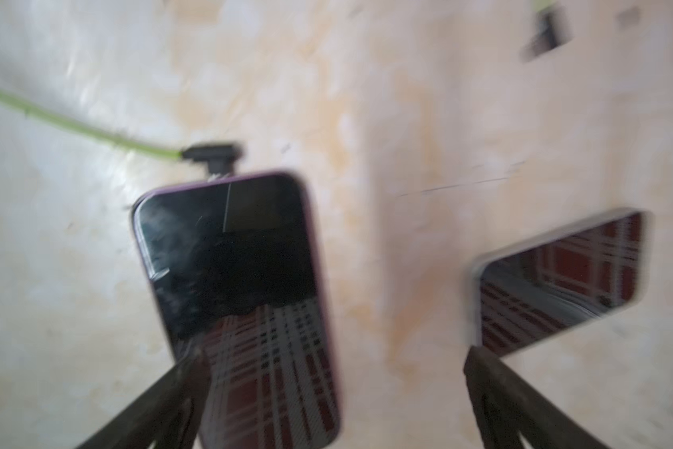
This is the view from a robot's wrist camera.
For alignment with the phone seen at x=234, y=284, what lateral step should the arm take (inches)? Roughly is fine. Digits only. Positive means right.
-2
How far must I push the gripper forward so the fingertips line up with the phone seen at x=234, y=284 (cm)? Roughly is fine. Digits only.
4
